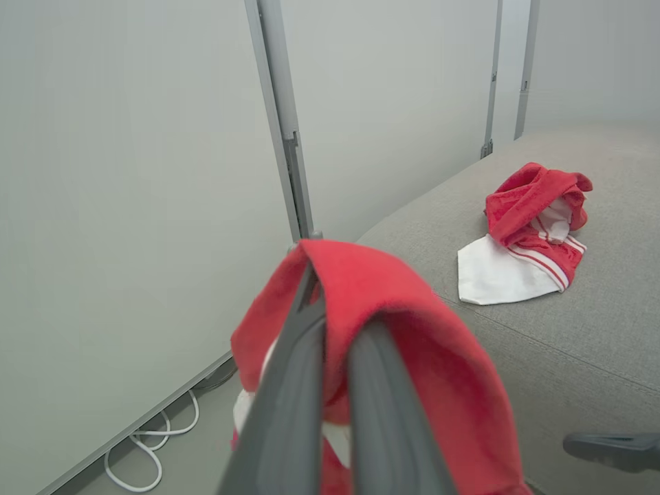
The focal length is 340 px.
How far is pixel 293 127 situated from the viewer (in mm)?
727

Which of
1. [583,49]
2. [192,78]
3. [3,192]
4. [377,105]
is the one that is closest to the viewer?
[3,192]

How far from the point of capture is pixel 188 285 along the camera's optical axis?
660 mm

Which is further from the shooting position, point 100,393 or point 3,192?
point 100,393

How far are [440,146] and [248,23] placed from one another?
0.804 m

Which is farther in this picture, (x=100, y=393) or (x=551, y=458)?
(x=100, y=393)

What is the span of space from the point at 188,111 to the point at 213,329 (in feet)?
1.438

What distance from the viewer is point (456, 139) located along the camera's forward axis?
1250mm

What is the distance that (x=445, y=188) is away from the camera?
72.6cm

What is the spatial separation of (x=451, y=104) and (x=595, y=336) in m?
1.007

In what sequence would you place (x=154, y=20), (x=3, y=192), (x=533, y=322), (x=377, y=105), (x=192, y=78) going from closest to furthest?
(x=533, y=322) → (x=3, y=192) → (x=154, y=20) → (x=192, y=78) → (x=377, y=105)

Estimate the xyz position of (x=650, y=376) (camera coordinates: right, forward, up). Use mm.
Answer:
(314, 310, -127)

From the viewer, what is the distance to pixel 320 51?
709mm

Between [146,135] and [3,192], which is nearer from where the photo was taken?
[3,192]

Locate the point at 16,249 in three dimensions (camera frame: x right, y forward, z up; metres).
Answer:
(-0.426, 0.457, -0.003)

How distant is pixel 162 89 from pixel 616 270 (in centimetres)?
69.8

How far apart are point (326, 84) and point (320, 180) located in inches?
8.65

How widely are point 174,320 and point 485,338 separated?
0.552 m

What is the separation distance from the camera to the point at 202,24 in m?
0.539

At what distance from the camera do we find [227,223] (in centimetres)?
68.0

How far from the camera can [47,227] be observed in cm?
47.4

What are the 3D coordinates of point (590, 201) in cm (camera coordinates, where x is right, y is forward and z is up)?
(44.3, 54.6, 7.8)

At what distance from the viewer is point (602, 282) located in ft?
1.294
